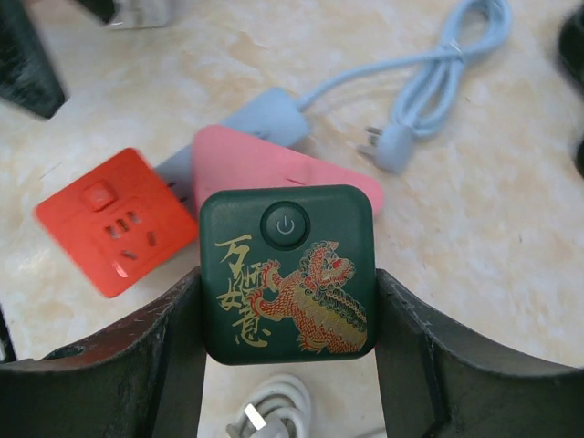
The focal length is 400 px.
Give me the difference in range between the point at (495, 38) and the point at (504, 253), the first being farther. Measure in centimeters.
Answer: I'd say 4.8 cm.
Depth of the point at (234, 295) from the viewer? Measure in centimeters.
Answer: Approximately 12.2 cm.
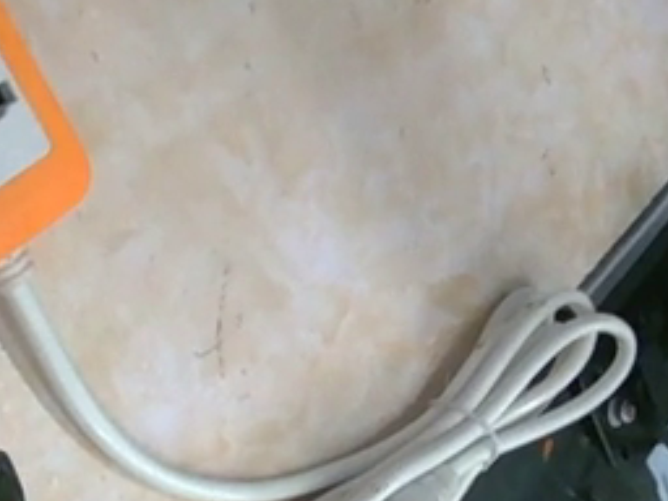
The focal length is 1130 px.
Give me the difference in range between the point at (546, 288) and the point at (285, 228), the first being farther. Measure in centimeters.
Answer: I'd say 9.9 cm.
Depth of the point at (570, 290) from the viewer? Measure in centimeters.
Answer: Approximately 43.1 cm.
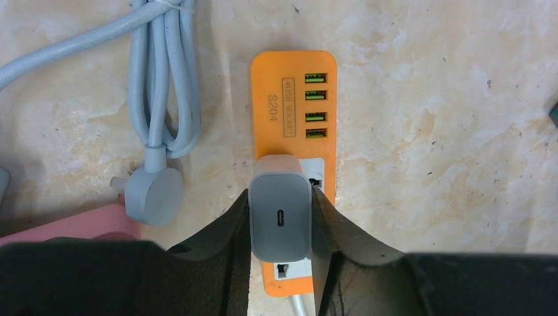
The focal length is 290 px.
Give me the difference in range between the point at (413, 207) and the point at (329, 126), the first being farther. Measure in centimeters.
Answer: I'd say 6.2 cm.
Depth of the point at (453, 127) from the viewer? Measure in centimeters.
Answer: Approximately 21.8 cm.
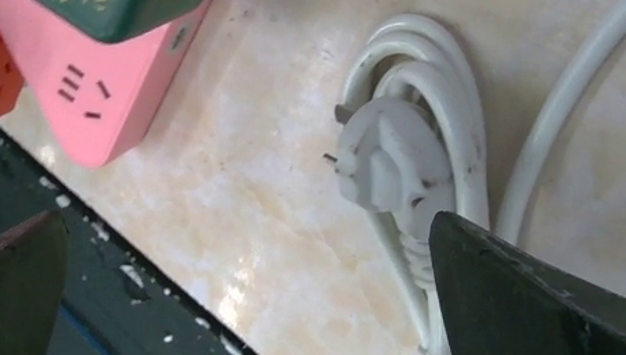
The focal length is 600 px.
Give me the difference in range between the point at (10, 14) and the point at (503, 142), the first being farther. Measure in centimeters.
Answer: I'd say 4.1 cm.
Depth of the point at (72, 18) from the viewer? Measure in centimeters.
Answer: Approximately 15.9 cm.
